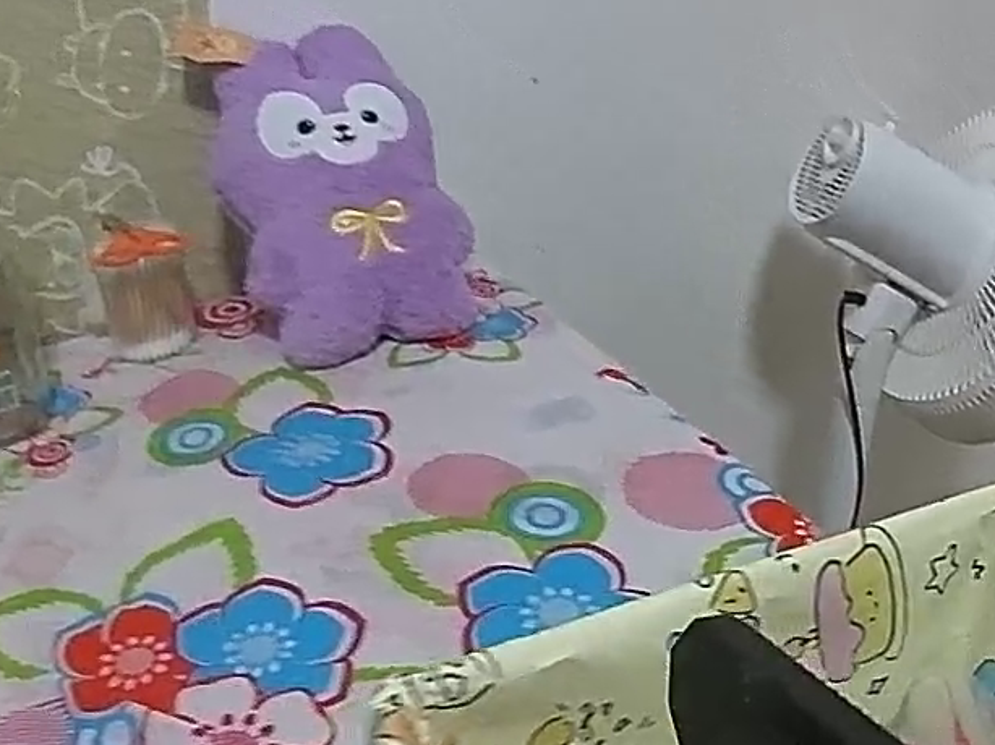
Could you tell me the width of the purple plush bunny at x=323, y=154? Use inches. Answer in JSON.
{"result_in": 4.6}
Tell me how far into the scene the purple plush bunny at x=323, y=154 sits, measured from the camera. Use inches. Answer in JSON.
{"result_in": 21.2}
